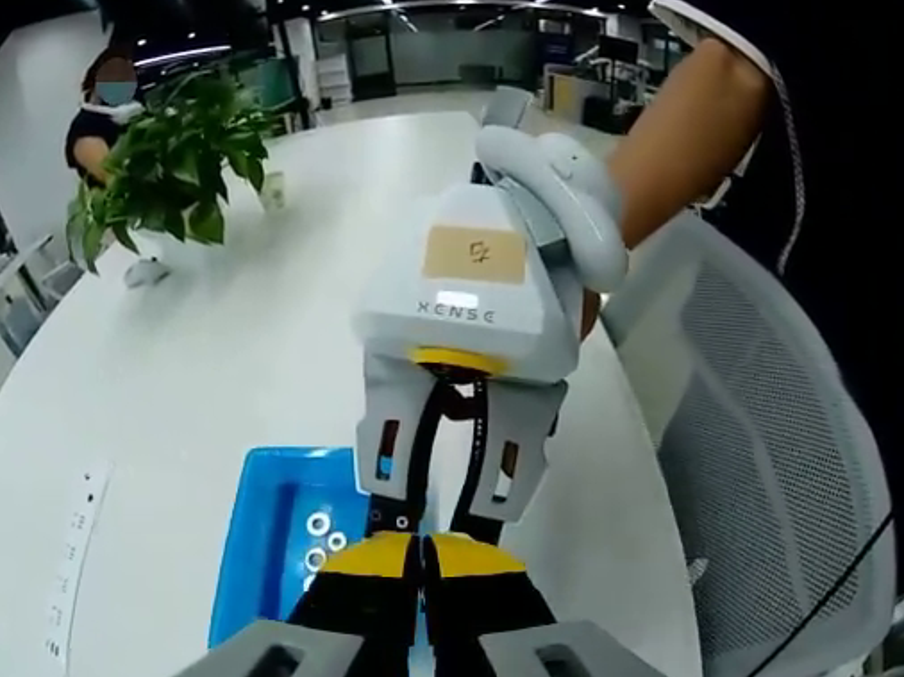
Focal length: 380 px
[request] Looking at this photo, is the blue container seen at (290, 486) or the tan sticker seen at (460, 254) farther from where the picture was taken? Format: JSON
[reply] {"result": "blue container"}
